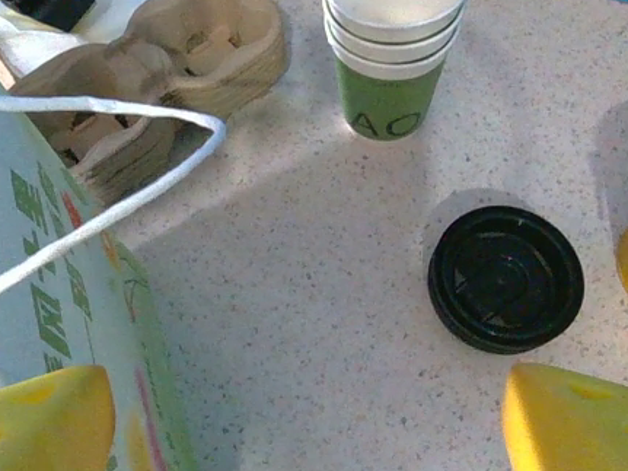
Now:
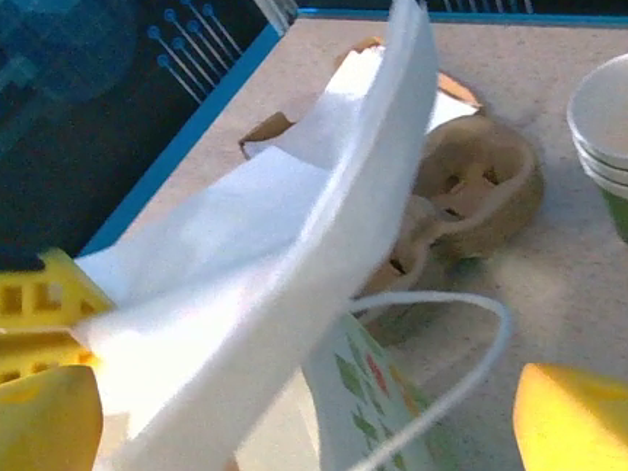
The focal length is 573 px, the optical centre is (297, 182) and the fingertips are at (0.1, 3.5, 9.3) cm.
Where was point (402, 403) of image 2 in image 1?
[103, 255]
